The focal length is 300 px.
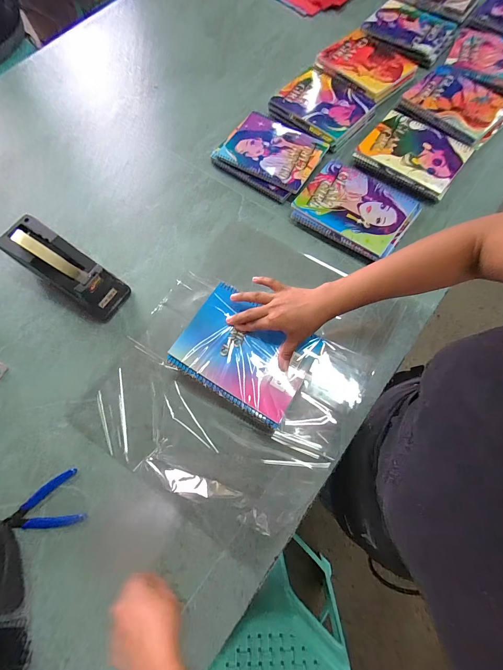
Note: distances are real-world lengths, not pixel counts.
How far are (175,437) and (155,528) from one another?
0.418 ft

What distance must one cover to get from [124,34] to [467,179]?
985 mm

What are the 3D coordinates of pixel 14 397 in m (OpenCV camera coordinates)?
(-0.402, 0.106, 0.501)

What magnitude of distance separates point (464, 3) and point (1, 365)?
1.537 m

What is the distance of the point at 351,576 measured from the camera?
116.0 cm

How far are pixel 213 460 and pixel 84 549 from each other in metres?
0.217

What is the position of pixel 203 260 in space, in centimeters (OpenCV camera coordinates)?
(-9.5, -14.6, 58.1)

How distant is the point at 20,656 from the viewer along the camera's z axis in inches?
15.04

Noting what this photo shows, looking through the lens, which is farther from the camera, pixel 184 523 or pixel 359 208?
pixel 359 208

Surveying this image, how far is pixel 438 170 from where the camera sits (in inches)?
24.43

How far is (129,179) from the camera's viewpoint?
65.5cm

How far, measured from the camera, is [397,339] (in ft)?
1.749

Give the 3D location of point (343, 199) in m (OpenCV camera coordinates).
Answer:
(0.184, -0.272, 0.594)

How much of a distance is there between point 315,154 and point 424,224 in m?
0.276

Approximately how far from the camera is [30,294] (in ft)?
1.850

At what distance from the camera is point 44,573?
41.5 centimetres

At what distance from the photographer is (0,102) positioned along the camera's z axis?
754 millimetres

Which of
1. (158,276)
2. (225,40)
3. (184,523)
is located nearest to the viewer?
(184,523)

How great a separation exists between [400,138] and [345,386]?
571 millimetres

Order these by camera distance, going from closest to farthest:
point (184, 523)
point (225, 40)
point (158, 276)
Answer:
point (184, 523) → point (158, 276) → point (225, 40)

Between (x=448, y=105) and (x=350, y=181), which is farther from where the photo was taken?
(x=448, y=105)

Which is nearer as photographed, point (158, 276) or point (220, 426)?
point (220, 426)

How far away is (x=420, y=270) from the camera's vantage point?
378 millimetres
